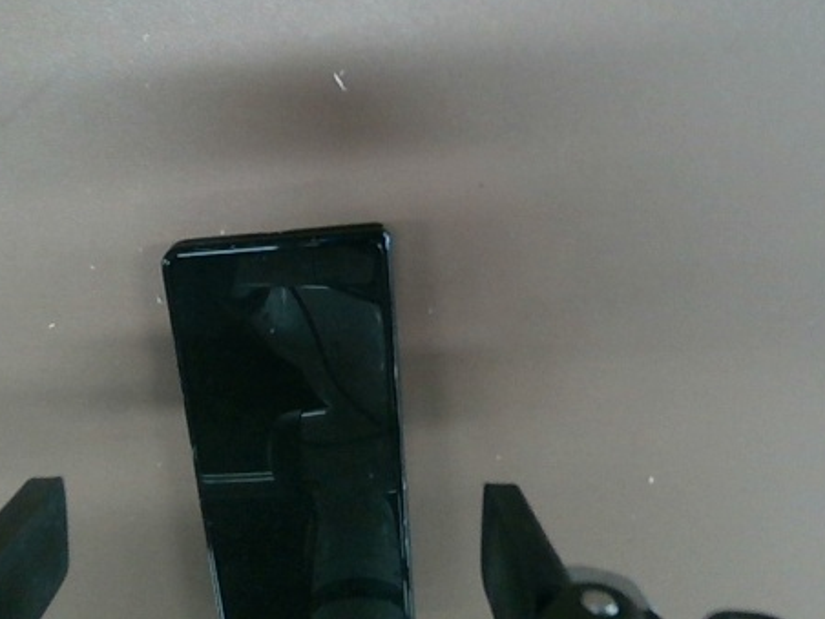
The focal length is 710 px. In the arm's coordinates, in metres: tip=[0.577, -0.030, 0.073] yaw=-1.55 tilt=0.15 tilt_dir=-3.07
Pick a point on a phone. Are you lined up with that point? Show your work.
Phone: at (283, 320)
Spot straight below the gripper: (289, 374)
Gap right in the image: about -0.001 m
Gap up in the image: about 0.018 m
Image right, in the arm's axes = (cos(yaw), sin(yaw)) = (cos(-1.55), sin(-1.55)) = (0.021, -1.000)
Image up, in the arm's axes = (-sin(yaw), cos(yaw)) = (1.000, 0.021)
Move = gap right * image right + gap up * image up = -0.001 * (0.021, -1.000) + 0.018 * (1.000, 0.021) = (0.018, 0.001) m
Goal = tip + move = (0.577, -0.030) + (0.018, 0.001) = (0.595, -0.029) m
Distance to move = sqrt(0.018^2 + 0.001^2) = 0.018 m
Lined up (within 0.02 m)? 0.018 < 0.02, so yes
